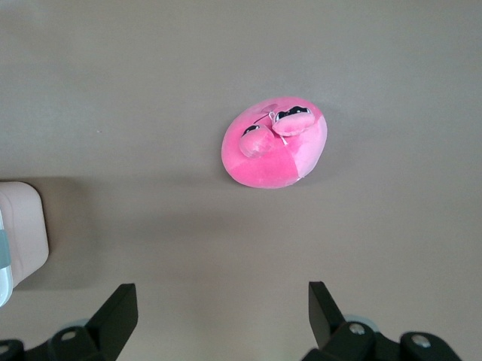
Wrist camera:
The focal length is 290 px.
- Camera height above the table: 23 inches
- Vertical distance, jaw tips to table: 17 inches
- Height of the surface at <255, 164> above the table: 5 inches
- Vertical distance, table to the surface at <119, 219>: 0 inches
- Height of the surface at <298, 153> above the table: 5 inches
